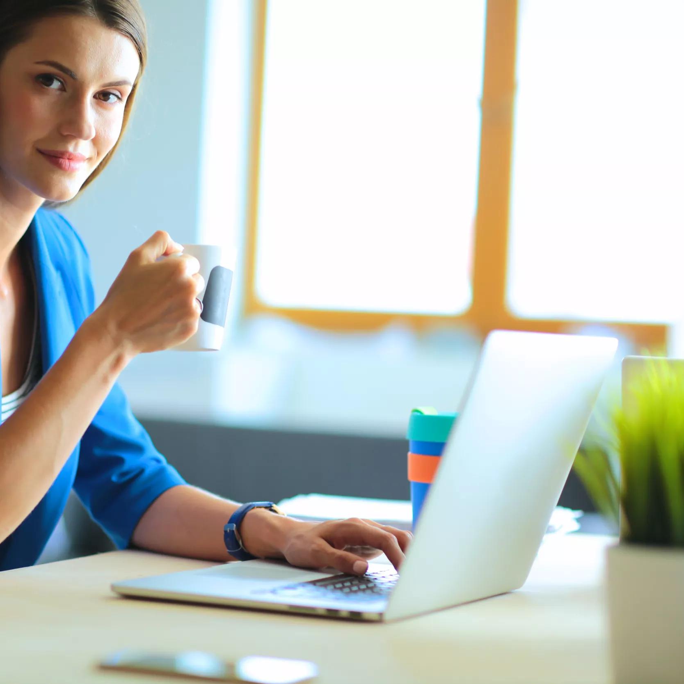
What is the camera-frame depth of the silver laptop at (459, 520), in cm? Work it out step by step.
Edges: (190, 603), (599, 336)
True span across the view: about 38.3 cm
Apparent span = sqrt((599 - 190)^2 + (603 - 336)^2) = 488 px
Focal length: about 2250 px
Distance from the camera = focal length * true span / apparent span = 2250 * 38.3 / 488 = 176.6 cm
